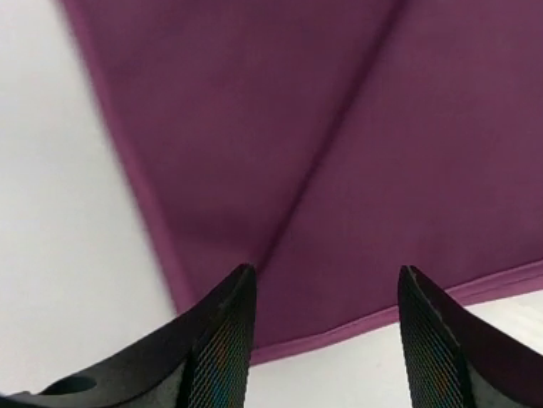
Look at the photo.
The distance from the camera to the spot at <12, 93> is 10 inches.
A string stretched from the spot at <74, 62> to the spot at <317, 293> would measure 6 inches.
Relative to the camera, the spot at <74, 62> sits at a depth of 10 inches.
